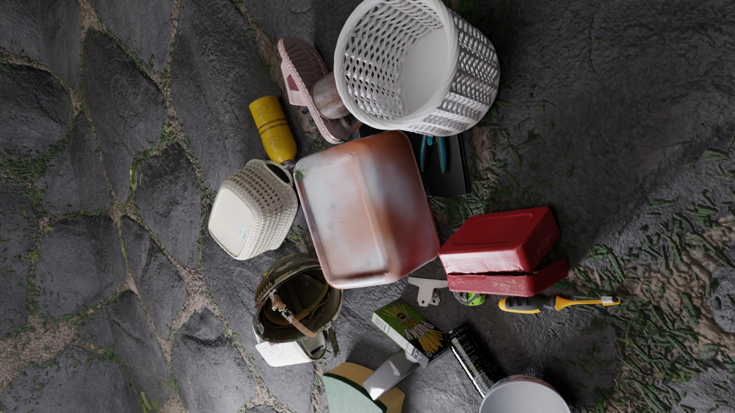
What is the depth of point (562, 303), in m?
0.82
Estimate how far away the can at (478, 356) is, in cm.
96.0
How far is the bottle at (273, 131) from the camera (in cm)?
121.1
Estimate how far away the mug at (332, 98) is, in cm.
100.4
